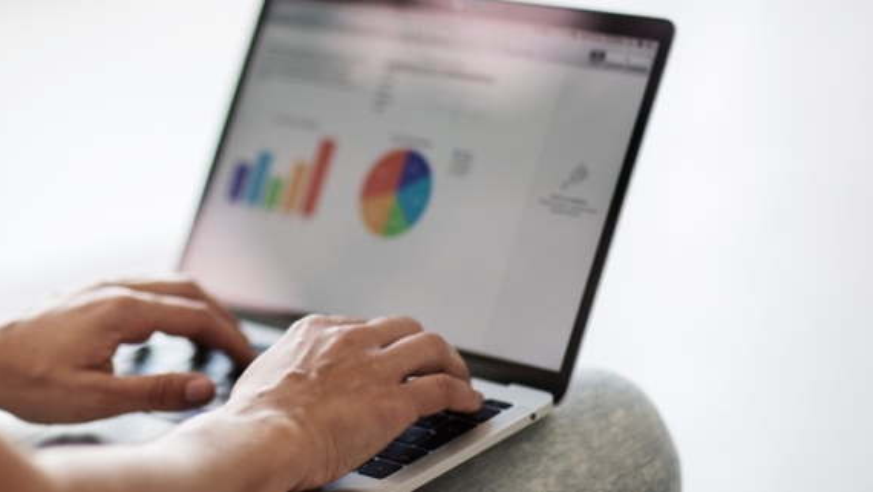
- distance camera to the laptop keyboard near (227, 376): 1.4 metres
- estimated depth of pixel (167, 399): 1.3 metres
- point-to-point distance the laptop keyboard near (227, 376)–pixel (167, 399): 0.1 metres
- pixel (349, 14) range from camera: 1.6 metres
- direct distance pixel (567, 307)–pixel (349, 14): 0.3 metres
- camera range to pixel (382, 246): 1.5 metres
